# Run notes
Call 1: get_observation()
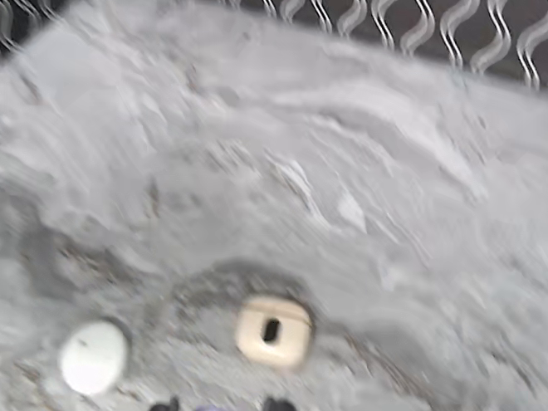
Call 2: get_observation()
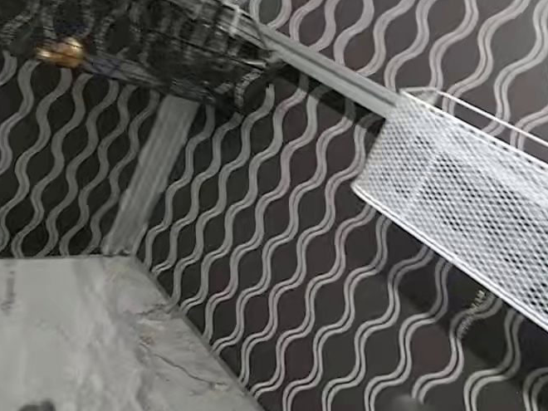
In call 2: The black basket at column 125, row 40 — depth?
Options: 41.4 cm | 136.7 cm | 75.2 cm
75.2 cm
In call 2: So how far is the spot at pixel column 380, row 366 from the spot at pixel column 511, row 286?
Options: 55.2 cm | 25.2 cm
25.2 cm
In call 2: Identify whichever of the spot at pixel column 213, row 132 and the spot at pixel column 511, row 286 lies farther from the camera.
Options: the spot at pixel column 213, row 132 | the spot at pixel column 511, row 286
the spot at pixel column 213, row 132
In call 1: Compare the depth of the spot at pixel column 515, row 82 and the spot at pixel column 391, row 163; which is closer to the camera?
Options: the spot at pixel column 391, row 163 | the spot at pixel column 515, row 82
the spot at pixel column 391, row 163
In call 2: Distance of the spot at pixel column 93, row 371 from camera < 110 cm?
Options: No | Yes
Yes
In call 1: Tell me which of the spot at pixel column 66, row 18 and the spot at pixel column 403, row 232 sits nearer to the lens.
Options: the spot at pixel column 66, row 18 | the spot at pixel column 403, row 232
the spot at pixel column 403, row 232
